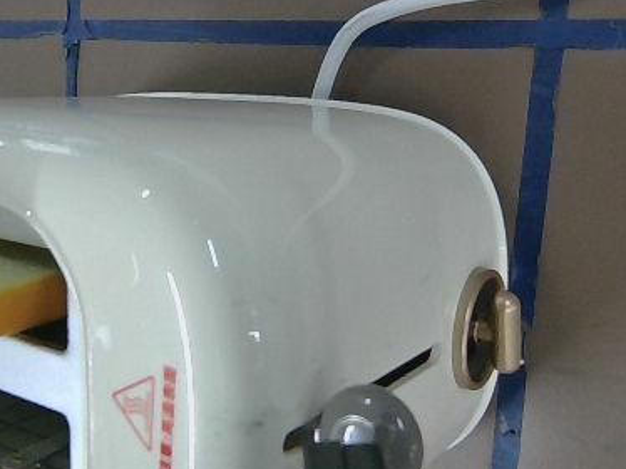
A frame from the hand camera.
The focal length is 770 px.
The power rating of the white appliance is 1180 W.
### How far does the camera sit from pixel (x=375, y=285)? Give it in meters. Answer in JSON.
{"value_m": 0.198}

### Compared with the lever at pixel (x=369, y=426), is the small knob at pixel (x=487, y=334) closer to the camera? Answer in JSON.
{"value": false}

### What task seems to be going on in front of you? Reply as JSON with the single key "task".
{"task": "operating a toaster with something in its slot"}

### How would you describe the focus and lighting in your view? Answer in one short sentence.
The image is slightly soft but evenly lit, with a few bright reflections on the glossy surface.

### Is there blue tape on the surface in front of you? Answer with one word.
Yes

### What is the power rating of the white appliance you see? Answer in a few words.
1180 W

